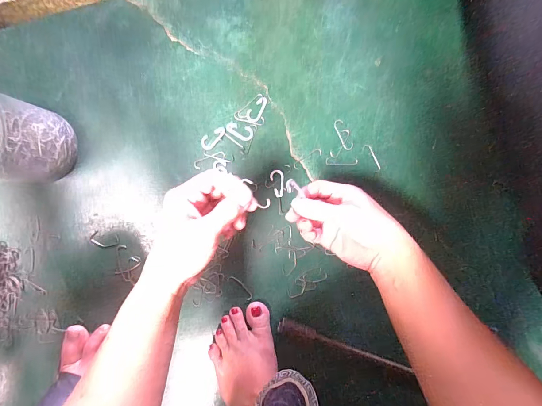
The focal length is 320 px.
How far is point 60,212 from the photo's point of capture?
0.432 m

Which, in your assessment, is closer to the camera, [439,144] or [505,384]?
[505,384]

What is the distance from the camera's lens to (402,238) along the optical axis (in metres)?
0.300

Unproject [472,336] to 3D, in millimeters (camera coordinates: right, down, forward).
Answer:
(163, 108, 256)

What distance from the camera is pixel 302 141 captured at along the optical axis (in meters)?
0.434

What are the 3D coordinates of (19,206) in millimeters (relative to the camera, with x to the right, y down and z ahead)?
(-339, 5, 428)

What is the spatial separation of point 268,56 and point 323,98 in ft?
0.309

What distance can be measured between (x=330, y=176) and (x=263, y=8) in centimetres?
24.6

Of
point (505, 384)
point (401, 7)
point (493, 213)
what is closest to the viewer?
point (505, 384)

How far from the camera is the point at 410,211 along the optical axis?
0.441 meters

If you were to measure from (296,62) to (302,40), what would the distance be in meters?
0.031

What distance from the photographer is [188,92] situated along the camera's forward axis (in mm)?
429

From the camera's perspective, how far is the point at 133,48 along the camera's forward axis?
42.8 centimetres

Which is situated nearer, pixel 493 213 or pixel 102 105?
pixel 493 213

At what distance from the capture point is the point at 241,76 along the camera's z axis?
0.429 m

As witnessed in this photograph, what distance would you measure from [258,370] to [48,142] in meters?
0.392

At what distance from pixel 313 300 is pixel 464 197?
24.1cm

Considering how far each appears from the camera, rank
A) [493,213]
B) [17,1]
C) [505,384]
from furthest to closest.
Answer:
[493,213] > [17,1] > [505,384]

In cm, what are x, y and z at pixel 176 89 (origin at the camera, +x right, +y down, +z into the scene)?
(-12.7, -15.4, 43.0)

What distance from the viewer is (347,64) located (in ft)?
1.411

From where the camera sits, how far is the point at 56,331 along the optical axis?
17.33 inches

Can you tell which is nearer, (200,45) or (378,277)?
(378,277)

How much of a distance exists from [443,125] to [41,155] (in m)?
0.516
